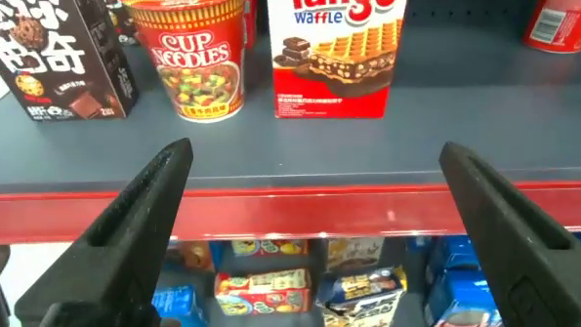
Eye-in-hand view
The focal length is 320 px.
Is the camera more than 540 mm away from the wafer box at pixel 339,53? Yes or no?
No

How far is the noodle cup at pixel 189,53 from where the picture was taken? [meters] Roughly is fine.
0.23

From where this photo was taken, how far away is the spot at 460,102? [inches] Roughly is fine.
12

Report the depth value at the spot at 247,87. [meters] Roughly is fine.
0.32

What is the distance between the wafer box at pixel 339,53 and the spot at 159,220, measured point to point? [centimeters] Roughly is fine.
19

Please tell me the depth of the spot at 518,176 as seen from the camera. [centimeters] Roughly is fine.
24

